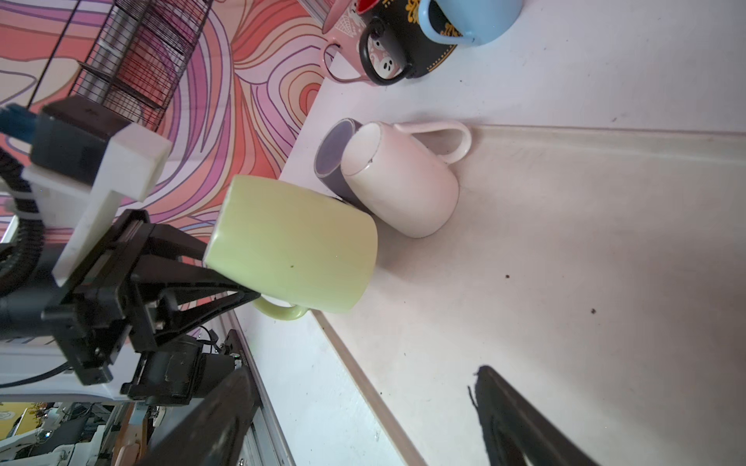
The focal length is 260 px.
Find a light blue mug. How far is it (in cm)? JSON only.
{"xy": [480, 18], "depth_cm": 28.1}
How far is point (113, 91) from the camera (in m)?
0.502
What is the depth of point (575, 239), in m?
0.181
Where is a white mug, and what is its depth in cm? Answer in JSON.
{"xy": [400, 178], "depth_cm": 22.1}
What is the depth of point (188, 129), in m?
0.610
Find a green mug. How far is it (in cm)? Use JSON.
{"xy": [293, 245], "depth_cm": 16.7}
